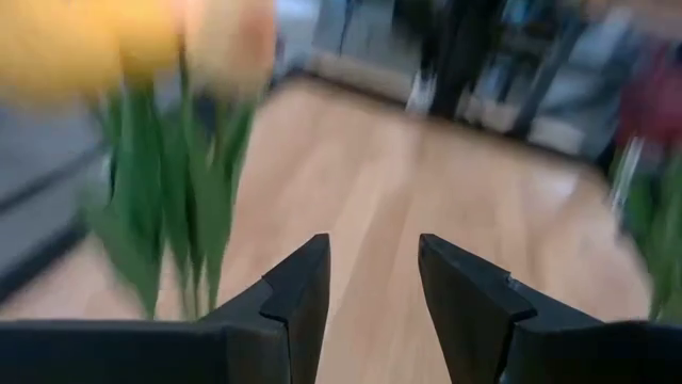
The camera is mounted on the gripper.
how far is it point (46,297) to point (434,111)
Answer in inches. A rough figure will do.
Just about 29 in.
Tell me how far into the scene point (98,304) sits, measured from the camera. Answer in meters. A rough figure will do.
About 0.34 m from the camera.
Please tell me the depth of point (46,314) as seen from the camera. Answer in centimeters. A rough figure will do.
The camera is 33 cm from point (46,314).
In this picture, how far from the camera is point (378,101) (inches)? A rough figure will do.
31 in or so.
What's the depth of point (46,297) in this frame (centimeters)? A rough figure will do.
34 cm from the camera.
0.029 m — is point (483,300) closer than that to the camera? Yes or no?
no
